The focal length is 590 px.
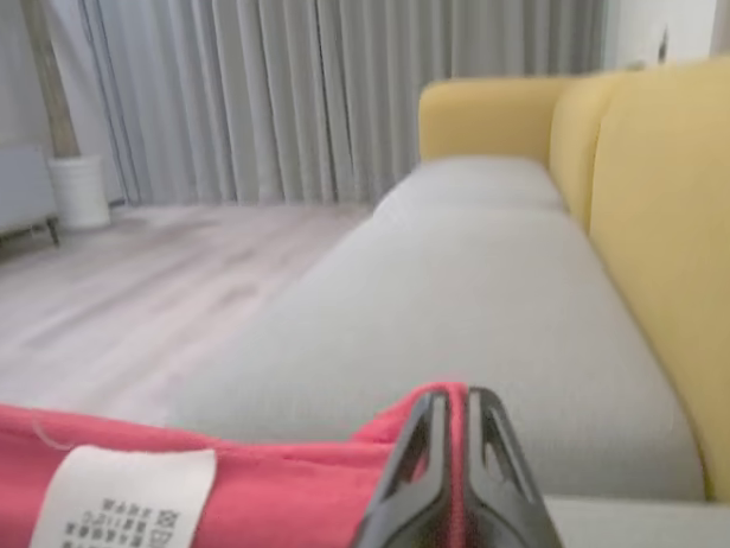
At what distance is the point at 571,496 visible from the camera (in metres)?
0.48

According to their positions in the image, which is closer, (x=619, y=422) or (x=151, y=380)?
(x=619, y=422)

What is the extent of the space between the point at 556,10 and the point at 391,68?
961 millimetres

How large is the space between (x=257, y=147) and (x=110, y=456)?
3.90m

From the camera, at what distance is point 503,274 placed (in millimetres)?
907

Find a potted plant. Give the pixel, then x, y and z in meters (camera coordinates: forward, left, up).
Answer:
(42, 43), at (3.223, 1.545, 1.098)

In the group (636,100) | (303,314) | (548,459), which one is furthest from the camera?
(636,100)

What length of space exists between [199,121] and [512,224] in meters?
3.06

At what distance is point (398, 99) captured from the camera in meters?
3.61

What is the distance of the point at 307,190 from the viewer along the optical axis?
388.6 cm

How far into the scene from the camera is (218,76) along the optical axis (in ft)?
12.49

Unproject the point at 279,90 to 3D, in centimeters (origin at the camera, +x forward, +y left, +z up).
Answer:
(374.1, 48.7, 106.3)

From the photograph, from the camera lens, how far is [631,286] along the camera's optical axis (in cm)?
91.6

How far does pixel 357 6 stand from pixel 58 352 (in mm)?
2591

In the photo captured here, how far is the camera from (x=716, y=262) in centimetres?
55.0

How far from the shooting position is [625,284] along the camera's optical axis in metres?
0.95

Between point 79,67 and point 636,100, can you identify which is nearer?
point 636,100

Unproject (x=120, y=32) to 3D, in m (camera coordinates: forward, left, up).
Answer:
(3.848, 1.404, 1.385)
